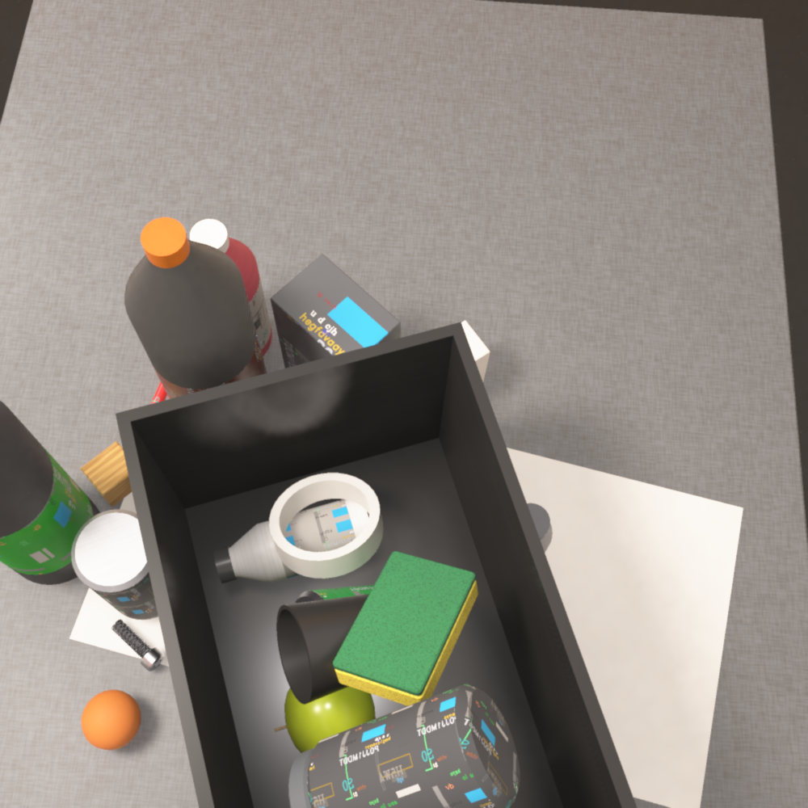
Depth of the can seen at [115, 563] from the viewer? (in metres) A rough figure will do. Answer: about 0.79 m
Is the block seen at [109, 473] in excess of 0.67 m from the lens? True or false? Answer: true
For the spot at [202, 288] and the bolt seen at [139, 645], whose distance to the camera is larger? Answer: the bolt seen at [139, 645]
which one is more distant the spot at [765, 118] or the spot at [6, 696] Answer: the spot at [765, 118]
